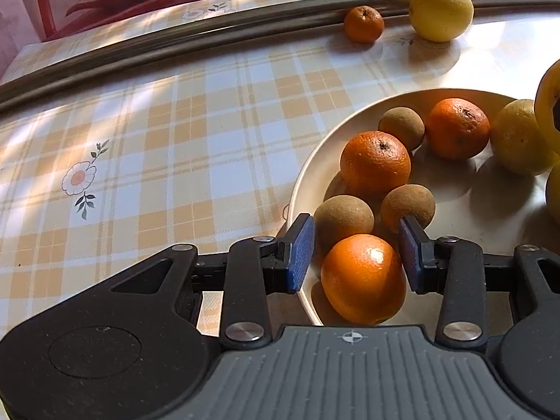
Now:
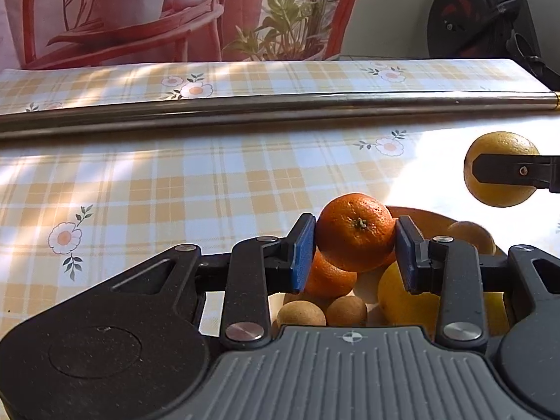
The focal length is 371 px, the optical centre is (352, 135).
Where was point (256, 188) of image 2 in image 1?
[286, 94]
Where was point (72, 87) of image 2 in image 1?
[91, 41]
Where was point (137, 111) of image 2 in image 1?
[153, 40]
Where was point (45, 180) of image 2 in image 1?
[62, 127]
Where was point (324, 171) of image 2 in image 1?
[362, 69]
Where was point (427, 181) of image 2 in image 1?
[480, 70]
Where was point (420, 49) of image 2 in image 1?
out of view
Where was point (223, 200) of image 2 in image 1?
[250, 109]
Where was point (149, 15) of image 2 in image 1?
out of view
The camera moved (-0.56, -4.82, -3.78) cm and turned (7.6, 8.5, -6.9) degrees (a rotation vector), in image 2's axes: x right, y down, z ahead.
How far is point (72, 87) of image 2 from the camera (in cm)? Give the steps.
In image 1: (91, 41)
Lens distortion: too large to triangulate
Depth ≈ 35.0 cm
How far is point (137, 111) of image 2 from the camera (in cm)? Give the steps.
In image 1: (153, 40)
Lens distortion: too large to triangulate
Depth ≈ 30.7 cm
